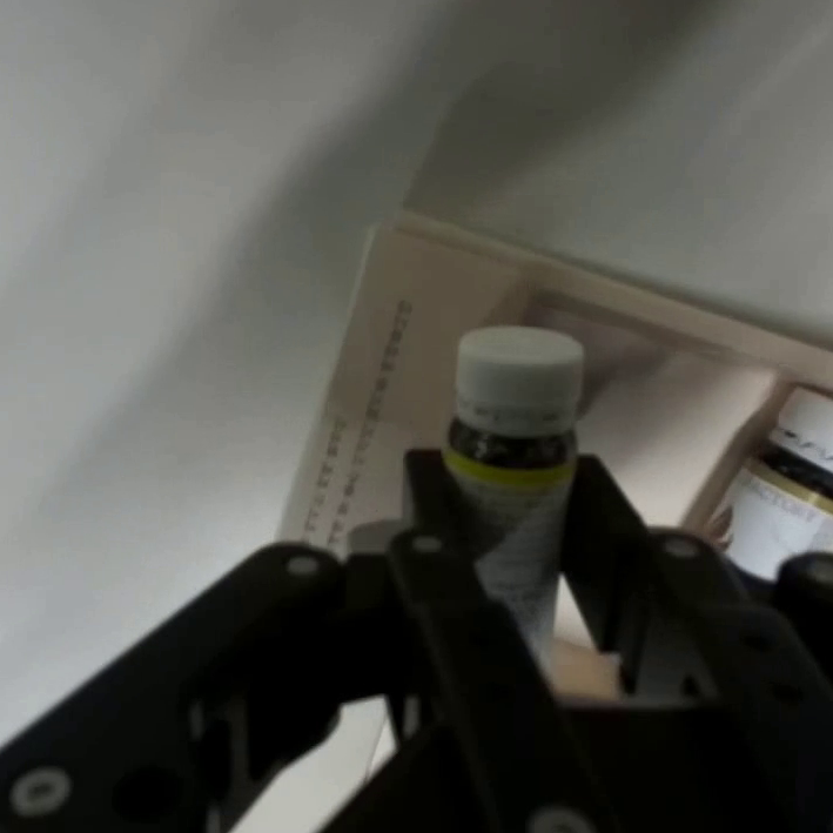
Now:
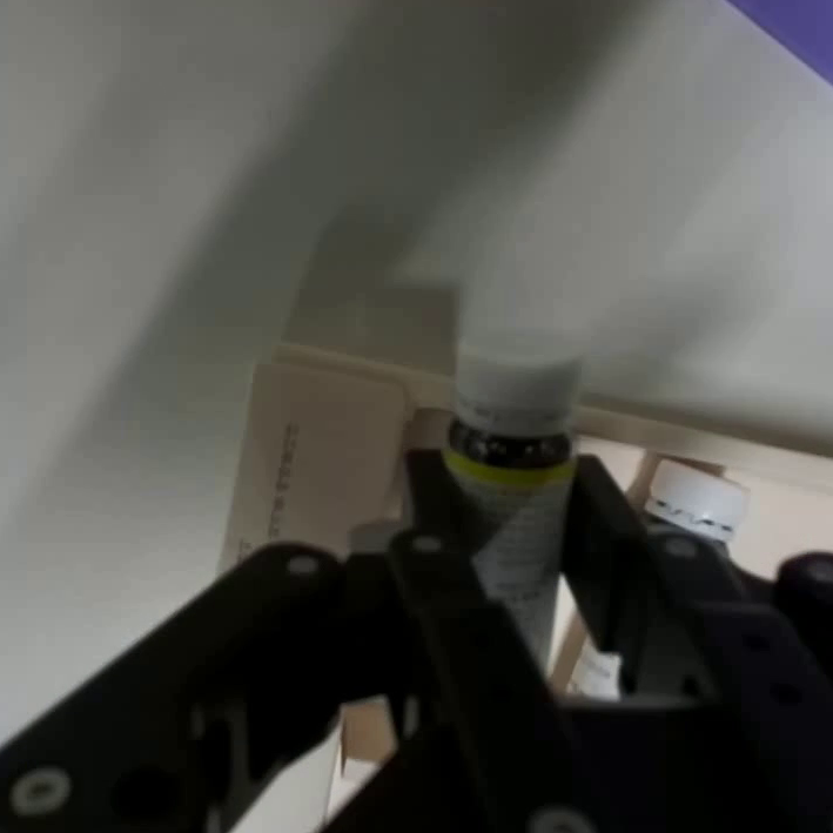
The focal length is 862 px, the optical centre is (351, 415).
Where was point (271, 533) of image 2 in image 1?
[368, 417]
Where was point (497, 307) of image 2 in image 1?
[637, 194]
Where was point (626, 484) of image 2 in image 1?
[750, 404]
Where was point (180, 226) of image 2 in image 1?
[304, 70]
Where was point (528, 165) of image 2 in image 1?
[696, 35]
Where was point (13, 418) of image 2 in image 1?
[111, 261]
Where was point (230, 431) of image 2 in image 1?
[333, 300]
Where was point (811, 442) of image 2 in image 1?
out of view
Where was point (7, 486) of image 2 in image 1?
[99, 332]
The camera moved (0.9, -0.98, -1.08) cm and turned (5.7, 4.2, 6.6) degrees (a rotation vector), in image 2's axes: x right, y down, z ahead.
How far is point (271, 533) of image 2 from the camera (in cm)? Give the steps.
Same point in image 1: (368, 417)
Lens distortion: small
Without the rotation = (368, 417) rotated by (-5.7, -4.2, -6.6) degrees = (310, 505)
Parallax in x = 310 - 271 = 39 px
Pixels from centre = 310 - 351 = -41 px
Depth = (focal length * move right - pixels from centre * move ahead) / parallax = (862 * 0.9 - (-41) * (-1.08)) / 39 = (775.8 - 44.28) / 39 = 731.52 / 39 = 18.8 cm
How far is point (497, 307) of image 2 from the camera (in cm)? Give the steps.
Same point in image 1: (637, 194)
Lens distortion: small
Without the rotation = (637, 194) rotated by (-5.7, -4.2, -6.6) degrees = (542, 260)
Parallax in y = 260 - 307 = -47 px
Pixels from centre = 260 - 415 = -155 px
Depth = (focal length * move down - pixels from centre * move ahead) / parallax = (862 * (-0.98) - (-155) * (-1.08)) / (-47) = (-844.76 - 167.4) / (-47) = -1012.16 / (-47) = 21.5 cm
